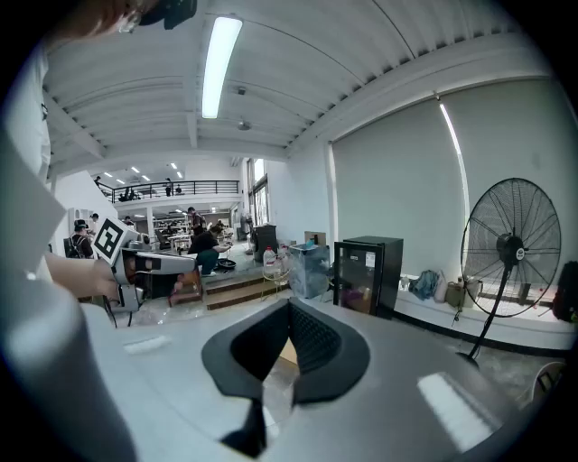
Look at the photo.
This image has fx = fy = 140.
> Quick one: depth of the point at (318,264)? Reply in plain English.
Close to 2.09 m.
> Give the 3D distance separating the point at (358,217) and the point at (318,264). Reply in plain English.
Around 0.95 m, point to point.
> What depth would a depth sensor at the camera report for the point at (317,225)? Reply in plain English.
Roughly 2.44 m from the viewpoint.
